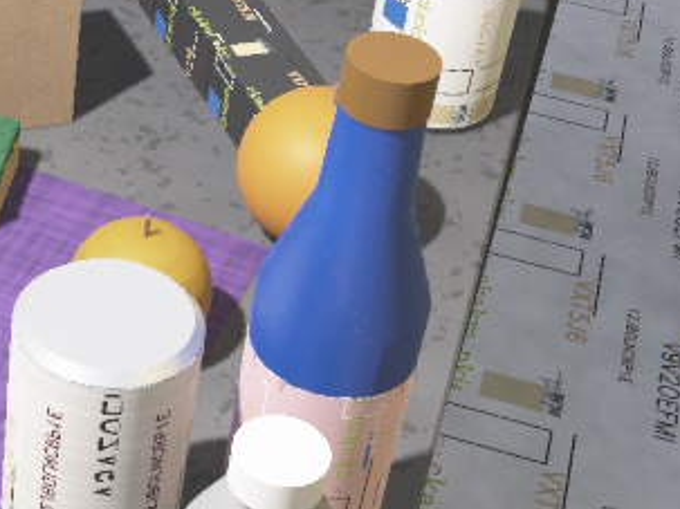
Check which of the point at (x=577, y=496) and the point at (x=232, y=469) is farther from the camera.
Answer: point at (x=577, y=496)
So which is further, the point at (x=313, y=110) or the bottle at (x=351, y=285)?
Answer: point at (x=313, y=110)
what is distance between the bottle at (x=351, y=285) and the point at (x=30, y=330)
(in inches) Digits only.
Answer: 4.3
How far from the camera would you say the point at (x=274, y=290) is? (in inches) Digits only.
Answer: 22.1
Which is farther out, the point at (x=176, y=247) or the point at (x=86, y=176)?
Answer: point at (x=86, y=176)
I need to know: is the point at (x=30, y=330) over 45 inches from the camera?
Answer: nope
Let me check the distance from the point at (x=232, y=469) to the point at (x=577, y=496). (in inches) Digits only.
Answer: 51.9
Compute the norm of the vector from the point at (x=176, y=247) to the point at (x=274, y=290). (in inches) Digits only.
Answer: 6.2
